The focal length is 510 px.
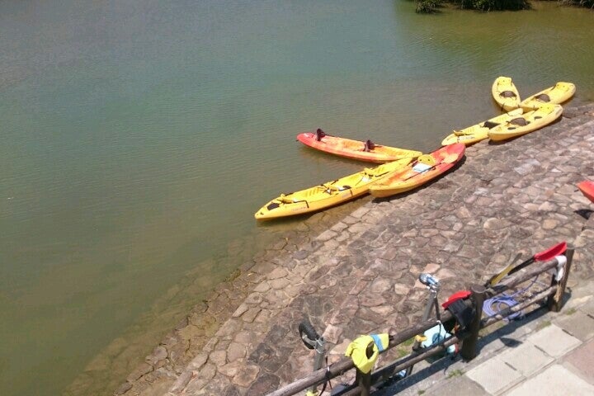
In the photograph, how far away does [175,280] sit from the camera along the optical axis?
9789 mm

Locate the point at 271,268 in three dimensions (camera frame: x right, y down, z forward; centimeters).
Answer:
(-48, 135, 966)

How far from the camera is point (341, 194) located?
11422 mm

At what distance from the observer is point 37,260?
10602 mm

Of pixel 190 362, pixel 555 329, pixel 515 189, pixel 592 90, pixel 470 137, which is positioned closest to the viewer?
pixel 555 329

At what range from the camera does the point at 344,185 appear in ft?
38.7

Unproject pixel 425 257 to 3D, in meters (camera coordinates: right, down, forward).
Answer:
(2.02, 0.94, 7.98)

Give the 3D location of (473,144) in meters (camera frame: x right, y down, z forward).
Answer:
(4.56, -1.38, 13.09)

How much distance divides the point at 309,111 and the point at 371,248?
311 inches

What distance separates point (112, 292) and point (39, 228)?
10.3 ft

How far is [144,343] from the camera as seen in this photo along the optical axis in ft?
27.7

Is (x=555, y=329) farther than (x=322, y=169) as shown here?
No

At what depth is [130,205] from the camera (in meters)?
12.1

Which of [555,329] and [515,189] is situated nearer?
[555,329]

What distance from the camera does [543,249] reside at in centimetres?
764

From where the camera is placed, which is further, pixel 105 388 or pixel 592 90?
pixel 592 90

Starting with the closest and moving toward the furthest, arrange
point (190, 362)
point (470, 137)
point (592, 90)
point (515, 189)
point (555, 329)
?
point (555, 329) < point (190, 362) < point (515, 189) < point (470, 137) < point (592, 90)

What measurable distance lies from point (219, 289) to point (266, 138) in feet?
21.1

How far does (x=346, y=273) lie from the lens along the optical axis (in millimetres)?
8461

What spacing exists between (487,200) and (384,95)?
26.6ft

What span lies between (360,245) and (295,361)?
10.8 feet

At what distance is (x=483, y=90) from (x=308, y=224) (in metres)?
9.47

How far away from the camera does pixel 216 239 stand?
1084 centimetres
